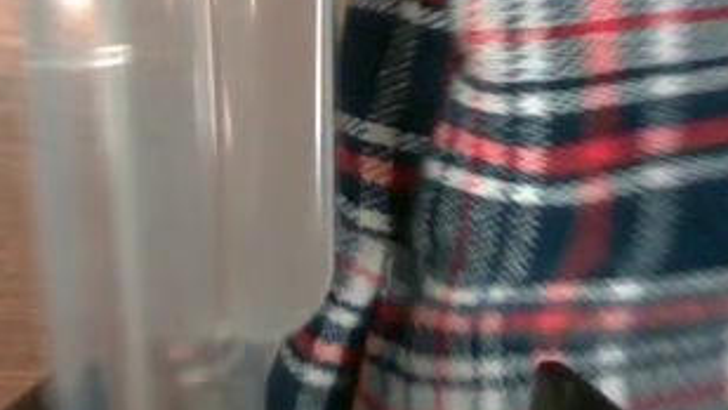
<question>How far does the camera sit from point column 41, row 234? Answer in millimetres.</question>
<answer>207 mm</answer>
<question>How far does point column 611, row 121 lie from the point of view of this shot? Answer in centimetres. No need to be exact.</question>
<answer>13 cm</answer>
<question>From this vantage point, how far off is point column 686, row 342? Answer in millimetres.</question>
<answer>145 mm</answer>
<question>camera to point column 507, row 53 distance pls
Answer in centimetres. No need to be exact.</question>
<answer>12 cm</answer>
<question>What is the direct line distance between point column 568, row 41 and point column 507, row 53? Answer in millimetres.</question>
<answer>10 mm</answer>
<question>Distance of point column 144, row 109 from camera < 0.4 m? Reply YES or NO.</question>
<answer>YES</answer>
